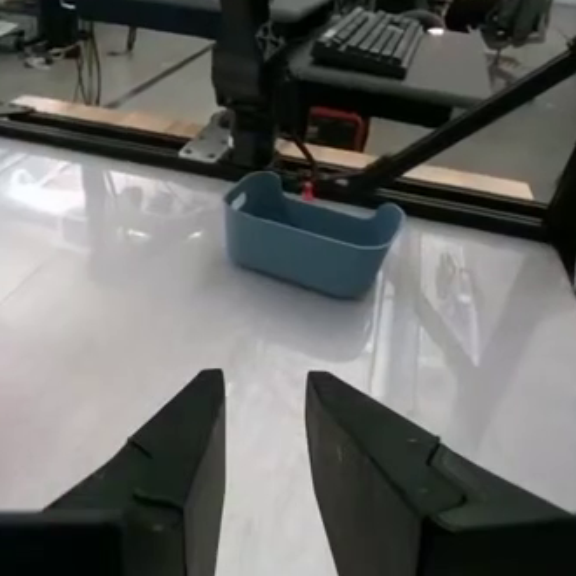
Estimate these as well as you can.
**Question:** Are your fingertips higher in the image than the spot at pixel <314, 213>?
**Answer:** No

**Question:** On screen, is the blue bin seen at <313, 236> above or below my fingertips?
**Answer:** Above

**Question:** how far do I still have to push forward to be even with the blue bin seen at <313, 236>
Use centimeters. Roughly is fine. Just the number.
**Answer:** 36

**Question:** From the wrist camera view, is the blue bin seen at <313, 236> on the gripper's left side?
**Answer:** No

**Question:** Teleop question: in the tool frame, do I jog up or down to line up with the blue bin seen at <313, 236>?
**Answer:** down

